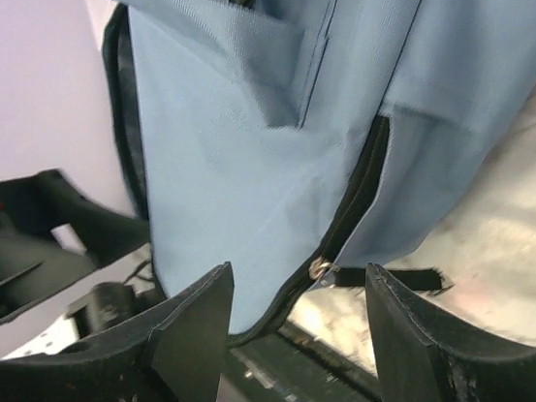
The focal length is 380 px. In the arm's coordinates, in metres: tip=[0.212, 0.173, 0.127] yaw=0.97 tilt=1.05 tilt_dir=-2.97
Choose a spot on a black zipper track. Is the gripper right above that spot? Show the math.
Black zipper track: at (361, 193)
Where the gripper would land: (401, 242)
Gap right in the image ≈ 0.002 m
Gap up in the image ≈ 0.028 m
Image right, in the arm's axes = (cos(yaw), sin(yaw)) = (cos(0.97), sin(0.97)) = (0.565, 0.825)
Image up, in the arm's axes = (-sin(yaw), cos(yaw)) = (-0.825, 0.565)
Move = gap right × image right + gap up × image up = 0.002 × (0.565, 0.825) + 0.028 × (-0.825, 0.565) = (-0.022, 0.017) m
New position = tip + move = (0.212, 0.173) + (-0.022, 0.017) = (0.190, 0.190) m
Length of the move = √((-0.022)² + 0.017²) = 0.028 m
Lined up (within 0.02 m)? 0.028 ≥ 0.02, so no
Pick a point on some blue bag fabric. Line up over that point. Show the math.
Blue bag fabric: at (320, 120)
Where the gripper would land: (401, 242)
Gap right in the image ≈ -0.021 m
Gap up in the image ≈ 0.059 m
Image right, in the arm's axes = (cos(yaw), sin(yaw)) = (cos(0.97), sin(0.97)) = (0.565, 0.825)
Image up, in the arm's axes = (-sin(yaw), cos(yaw)) = (-0.825, 0.565)
Move = gap right × image right + gap up × image up = -0.021 × (0.565, 0.825) + 0.059 × (-0.825, 0.565) = (-0.061, 0.016) m
New position = tip + move = (0.212, 0.173) + (-0.061, 0.016) = (0.151, 0.189) m
Length of the move = √((-0.061)² + 0.016²) = 0.063 m
Already lined up (within 0.02 m)? 0.063 ≥ 0.02, so no
